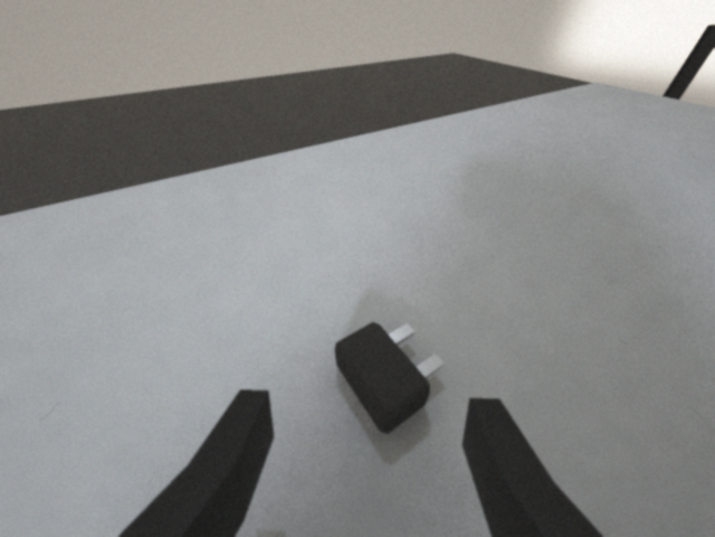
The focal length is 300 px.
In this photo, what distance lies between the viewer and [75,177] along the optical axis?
1925 mm

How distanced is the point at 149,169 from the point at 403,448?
97.17 inches

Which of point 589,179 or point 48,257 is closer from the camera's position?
point 48,257

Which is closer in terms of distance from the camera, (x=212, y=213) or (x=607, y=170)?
(x=212, y=213)

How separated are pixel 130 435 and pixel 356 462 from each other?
0.342ft

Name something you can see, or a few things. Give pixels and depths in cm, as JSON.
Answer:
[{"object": "charger", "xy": [384, 374], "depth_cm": 13.1}]

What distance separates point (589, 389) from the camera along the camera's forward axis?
15.0 cm

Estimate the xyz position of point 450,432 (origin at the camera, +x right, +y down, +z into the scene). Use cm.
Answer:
(4.3, 7.5, 13.6)

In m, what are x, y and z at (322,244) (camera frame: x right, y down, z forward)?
(-0.028, -0.019, 0.233)

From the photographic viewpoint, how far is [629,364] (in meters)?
0.160

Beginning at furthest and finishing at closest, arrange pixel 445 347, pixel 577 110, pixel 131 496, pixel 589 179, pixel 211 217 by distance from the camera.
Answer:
pixel 577 110, pixel 589 179, pixel 211 217, pixel 445 347, pixel 131 496

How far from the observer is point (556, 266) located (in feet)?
0.701

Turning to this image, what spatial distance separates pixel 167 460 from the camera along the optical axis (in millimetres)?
129

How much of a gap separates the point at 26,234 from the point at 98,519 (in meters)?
0.249

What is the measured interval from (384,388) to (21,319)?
22.6 centimetres

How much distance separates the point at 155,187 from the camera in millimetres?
298

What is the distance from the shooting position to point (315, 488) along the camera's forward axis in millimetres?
121

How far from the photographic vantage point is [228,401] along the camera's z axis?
0.147 m
